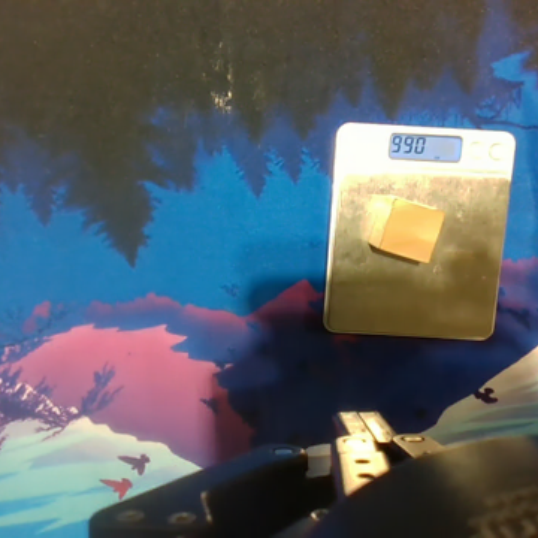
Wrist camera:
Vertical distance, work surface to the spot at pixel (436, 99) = 0.0 inches
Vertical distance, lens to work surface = 16.4 inches
